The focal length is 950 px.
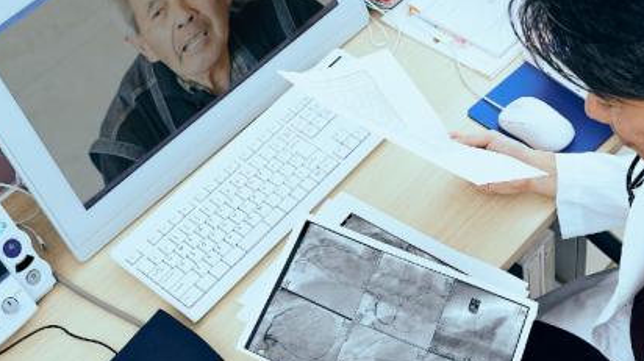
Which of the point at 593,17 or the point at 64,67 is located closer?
the point at 593,17

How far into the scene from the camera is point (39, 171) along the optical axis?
1.22 m

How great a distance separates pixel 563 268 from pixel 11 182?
3.33 feet

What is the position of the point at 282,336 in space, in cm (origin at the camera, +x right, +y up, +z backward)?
(-5, -19, -117)

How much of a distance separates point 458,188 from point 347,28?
1.09ft

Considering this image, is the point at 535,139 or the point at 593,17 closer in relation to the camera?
the point at 593,17

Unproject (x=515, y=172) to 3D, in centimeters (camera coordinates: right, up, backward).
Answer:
(25, 1, -123)

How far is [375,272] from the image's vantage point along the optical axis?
1.20m

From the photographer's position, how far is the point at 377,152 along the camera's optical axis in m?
1.40

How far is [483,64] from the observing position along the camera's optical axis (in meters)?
1.45

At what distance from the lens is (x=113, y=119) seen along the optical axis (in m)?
1.26

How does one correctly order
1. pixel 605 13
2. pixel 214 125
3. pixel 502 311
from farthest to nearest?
pixel 214 125, pixel 502 311, pixel 605 13

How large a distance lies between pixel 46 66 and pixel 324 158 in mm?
401

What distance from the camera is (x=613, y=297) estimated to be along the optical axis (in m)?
1.30

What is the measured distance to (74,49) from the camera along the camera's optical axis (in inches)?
47.0

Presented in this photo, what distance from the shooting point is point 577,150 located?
1356 millimetres

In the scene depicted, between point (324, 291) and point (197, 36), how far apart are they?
0.39 meters

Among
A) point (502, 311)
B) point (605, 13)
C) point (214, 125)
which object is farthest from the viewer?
point (214, 125)

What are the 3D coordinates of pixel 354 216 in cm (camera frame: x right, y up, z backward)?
(4, -5, -130)

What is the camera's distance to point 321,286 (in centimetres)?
120

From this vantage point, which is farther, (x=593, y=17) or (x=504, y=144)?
(x=504, y=144)

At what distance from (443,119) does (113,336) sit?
0.56 m

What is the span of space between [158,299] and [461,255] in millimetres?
409
